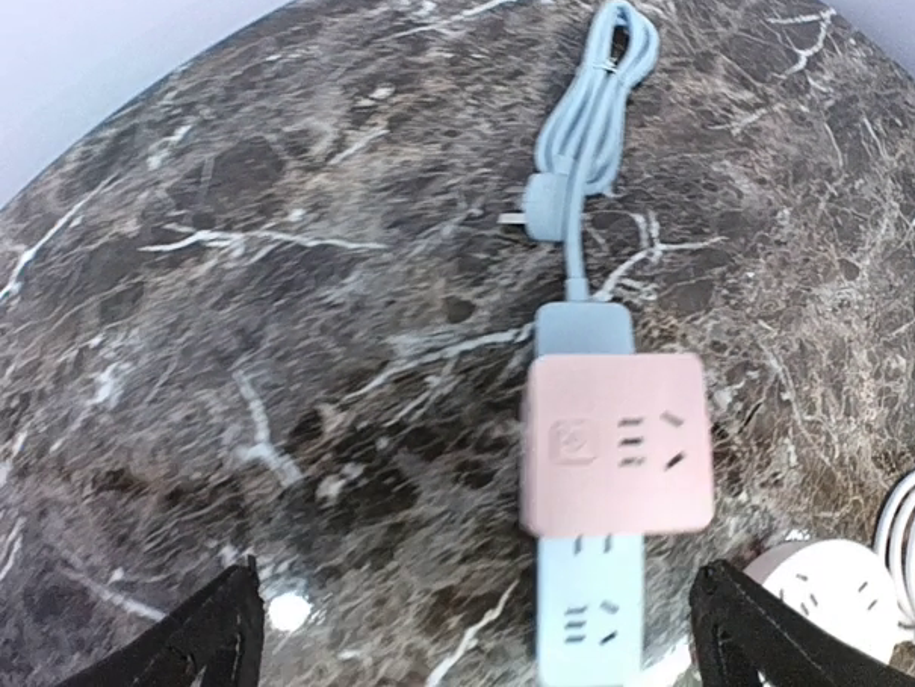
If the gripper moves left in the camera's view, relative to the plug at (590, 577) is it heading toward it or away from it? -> Away from it.
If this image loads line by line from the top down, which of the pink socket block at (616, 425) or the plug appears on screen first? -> The pink socket block.
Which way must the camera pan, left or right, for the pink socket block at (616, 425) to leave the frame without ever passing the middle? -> Left.
